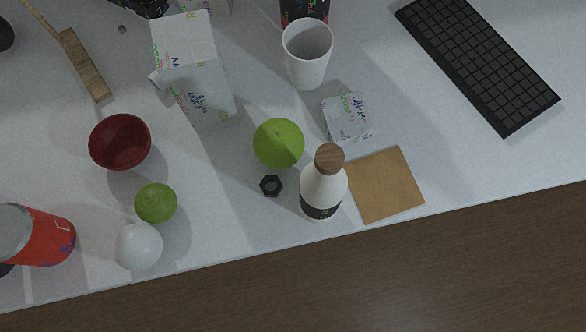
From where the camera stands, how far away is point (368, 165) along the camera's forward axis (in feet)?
2.026

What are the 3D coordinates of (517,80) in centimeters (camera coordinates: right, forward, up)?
(39.0, 64.7, 14.8)

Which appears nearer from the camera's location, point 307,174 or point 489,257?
point 307,174

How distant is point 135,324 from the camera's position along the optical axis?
3.963 ft

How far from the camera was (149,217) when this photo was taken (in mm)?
552

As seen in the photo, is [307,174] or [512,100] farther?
[512,100]

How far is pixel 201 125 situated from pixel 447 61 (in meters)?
0.438

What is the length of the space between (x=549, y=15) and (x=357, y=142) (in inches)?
18.16

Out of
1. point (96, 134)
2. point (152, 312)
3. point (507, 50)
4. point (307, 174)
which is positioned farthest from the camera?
point (152, 312)

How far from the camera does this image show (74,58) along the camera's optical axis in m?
0.652

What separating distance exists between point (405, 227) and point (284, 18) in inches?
34.42

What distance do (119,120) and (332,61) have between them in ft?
1.223

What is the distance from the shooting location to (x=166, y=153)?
63.1 cm

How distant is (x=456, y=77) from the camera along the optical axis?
65.3 cm

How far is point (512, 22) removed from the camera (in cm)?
70.5

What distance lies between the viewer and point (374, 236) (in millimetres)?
1281

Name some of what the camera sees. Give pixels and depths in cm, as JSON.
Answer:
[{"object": "bowl", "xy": [120, 142], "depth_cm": 63.3}, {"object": "box", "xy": [194, 69], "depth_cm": 47.0}, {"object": "cup", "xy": [307, 47], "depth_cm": 63.1}]

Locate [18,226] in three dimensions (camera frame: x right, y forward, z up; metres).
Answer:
(-0.340, 0.486, -0.075)
